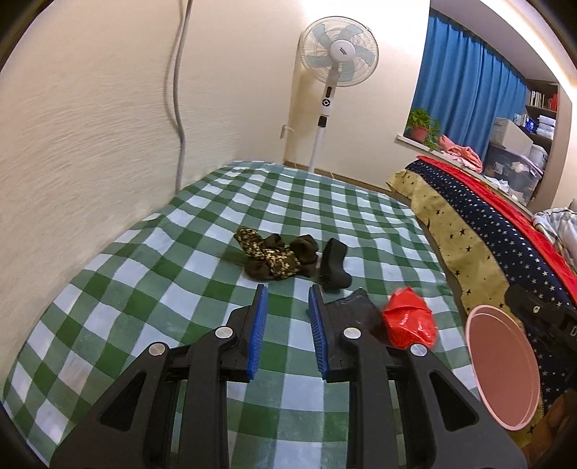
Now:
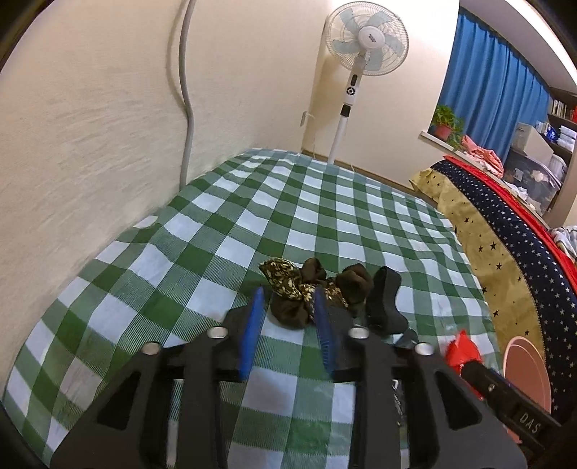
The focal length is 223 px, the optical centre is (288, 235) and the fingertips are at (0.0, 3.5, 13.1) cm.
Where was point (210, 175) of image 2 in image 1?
[199, 183]
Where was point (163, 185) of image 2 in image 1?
[163, 190]
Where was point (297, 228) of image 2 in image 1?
[268, 219]
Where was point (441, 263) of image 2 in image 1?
[395, 242]
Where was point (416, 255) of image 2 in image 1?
[371, 236]
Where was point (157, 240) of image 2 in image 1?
[162, 226]
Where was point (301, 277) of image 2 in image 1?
[264, 243]
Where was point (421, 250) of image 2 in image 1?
[376, 232]
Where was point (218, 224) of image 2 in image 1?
[206, 216]
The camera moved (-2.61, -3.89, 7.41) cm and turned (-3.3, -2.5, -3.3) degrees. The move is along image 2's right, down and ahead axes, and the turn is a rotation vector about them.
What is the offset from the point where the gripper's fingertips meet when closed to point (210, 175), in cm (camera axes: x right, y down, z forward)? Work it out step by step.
In image 1: (199, 183)
Lens distortion: too large to triangulate
Estimated depth ~ 30.2 cm
Right of the camera ~ -11.4 cm
Down from the camera ~ -8.8 cm
From the fingertips = (right, down, depth) - fingertips = (-11.4, -8.8, 30.2) - (0.0, 3.5, 13.1) = (-11.4, -12.3, 17.1) cm
Between the fingers? no
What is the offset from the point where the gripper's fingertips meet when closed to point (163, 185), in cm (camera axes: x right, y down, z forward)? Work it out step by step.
In image 1: (163, 190)
Lens distortion: too large to triangulate
Estimated depth ~ 24.3 cm
Right of the camera ~ -15.7 cm
Down from the camera ~ -6.3 cm
From the fingertips = (right, down, depth) - fingertips = (-15.7, -6.3, 24.3) - (0.0, 3.5, 13.1) = (-15.7, -9.8, 11.2) cm
Between the fingers? no
